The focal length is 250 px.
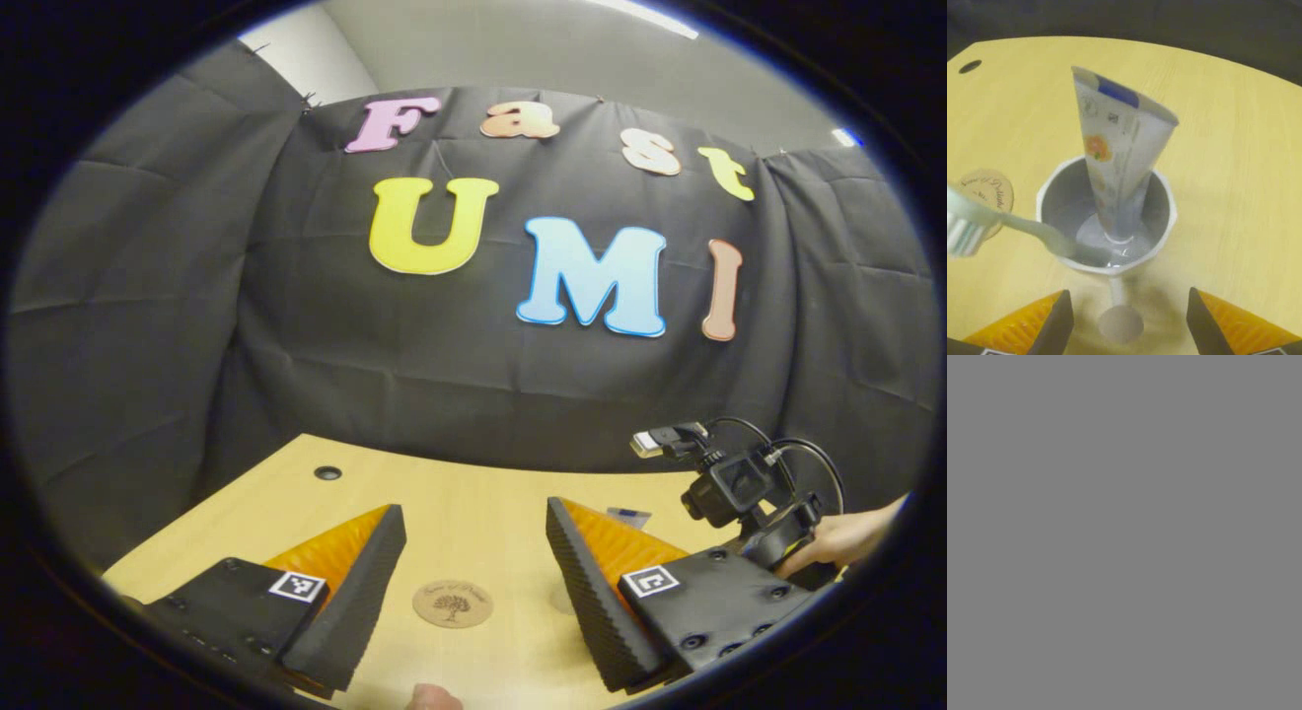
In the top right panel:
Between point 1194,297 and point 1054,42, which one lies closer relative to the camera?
point 1194,297

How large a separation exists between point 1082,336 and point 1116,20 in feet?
2.030

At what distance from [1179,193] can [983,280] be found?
0.218 metres

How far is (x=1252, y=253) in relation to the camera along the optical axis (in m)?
0.197

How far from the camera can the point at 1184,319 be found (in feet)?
0.557

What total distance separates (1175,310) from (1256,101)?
0.325 metres

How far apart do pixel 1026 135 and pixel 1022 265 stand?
17.3 cm

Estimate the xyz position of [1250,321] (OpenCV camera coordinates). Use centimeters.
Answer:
(6.3, 8.0, 9.0)

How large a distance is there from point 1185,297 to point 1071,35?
2.070 feet

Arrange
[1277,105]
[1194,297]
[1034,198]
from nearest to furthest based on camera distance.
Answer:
[1194,297], [1034,198], [1277,105]

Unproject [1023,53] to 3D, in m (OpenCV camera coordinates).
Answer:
(-0.206, -0.292, 0.412)

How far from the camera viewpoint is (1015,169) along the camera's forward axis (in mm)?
258

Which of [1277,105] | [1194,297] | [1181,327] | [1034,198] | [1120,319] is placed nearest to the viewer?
[1120,319]

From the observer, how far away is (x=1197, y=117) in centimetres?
28.8

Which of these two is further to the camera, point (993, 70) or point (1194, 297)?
point (993, 70)

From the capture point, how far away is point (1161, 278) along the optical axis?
191 millimetres

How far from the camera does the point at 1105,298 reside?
7.28 inches

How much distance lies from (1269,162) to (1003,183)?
302 millimetres

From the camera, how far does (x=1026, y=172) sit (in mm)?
255

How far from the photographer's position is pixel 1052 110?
1.002 ft

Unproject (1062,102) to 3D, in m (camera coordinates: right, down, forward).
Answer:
(-0.083, -0.116, 0.312)

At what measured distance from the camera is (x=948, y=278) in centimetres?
19.2

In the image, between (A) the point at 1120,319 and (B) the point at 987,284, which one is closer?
(A) the point at 1120,319
